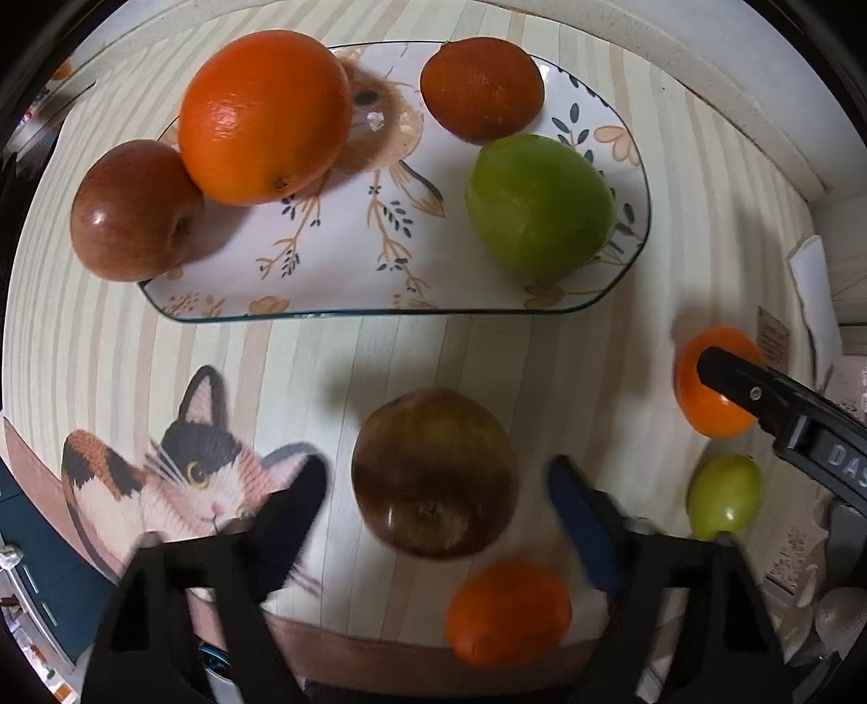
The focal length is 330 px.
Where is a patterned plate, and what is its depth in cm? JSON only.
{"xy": [347, 255], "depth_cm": 13.9}
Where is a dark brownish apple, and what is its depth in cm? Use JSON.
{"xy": [434, 471], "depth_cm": 9.6}
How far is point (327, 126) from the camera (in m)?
0.095
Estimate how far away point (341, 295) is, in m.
0.126
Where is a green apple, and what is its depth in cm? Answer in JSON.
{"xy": [539, 206], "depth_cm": 9.6}
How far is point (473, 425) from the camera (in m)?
0.106
